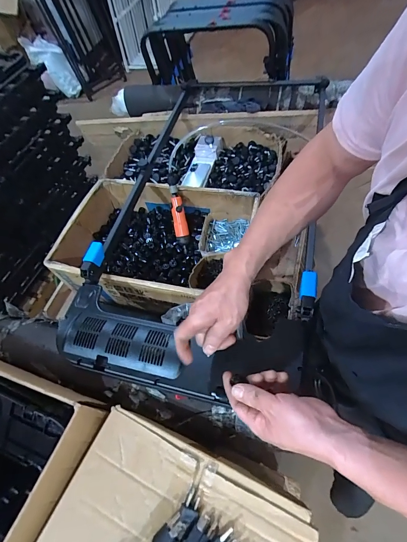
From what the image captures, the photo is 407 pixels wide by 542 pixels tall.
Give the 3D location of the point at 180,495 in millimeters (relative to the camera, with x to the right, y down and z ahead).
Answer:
(-33, 332, 429)

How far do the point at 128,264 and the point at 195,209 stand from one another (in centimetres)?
27.7

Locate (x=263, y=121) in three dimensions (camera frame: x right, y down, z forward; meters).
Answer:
(0.209, -0.519, 1.010)

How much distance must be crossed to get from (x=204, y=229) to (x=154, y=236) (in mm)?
165

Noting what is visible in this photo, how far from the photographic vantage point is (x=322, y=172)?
43.5 cm

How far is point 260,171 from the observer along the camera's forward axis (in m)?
1.028

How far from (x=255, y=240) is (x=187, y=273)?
0.439m

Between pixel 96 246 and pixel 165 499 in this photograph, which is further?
pixel 96 246

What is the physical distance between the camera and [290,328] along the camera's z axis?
0.525 metres

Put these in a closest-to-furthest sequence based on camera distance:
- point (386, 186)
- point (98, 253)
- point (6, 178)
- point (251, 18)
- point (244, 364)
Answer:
point (386, 186) < point (244, 364) < point (98, 253) < point (251, 18) < point (6, 178)

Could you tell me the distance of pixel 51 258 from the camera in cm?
78.5

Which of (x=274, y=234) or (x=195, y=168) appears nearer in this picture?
(x=274, y=234)

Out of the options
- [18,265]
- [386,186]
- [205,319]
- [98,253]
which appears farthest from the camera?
[18,265]

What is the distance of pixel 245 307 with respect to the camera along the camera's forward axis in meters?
0.427

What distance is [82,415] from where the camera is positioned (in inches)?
18.75

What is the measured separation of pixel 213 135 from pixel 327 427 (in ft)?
3.324

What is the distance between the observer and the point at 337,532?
1.042 metres

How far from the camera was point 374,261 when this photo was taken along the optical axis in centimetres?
32.1

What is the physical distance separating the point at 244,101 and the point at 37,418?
3.677 ft

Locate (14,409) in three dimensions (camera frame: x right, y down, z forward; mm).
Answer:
(-393, 289, 606)

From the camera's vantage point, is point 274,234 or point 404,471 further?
point 274,234

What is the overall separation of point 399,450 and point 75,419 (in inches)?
17.83

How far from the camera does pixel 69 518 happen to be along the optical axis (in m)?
0.433
